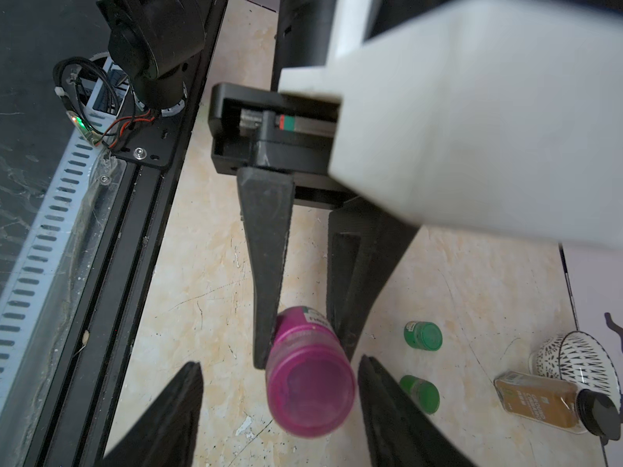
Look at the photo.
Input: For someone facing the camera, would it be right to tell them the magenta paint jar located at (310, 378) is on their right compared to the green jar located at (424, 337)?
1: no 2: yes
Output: 2
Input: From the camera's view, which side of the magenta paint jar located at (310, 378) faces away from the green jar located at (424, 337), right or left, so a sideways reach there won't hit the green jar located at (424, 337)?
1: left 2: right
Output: 1
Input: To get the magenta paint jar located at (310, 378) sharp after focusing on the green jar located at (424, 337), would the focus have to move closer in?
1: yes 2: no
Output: 1
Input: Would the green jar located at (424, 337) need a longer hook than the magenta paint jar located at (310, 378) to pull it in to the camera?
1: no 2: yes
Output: 2
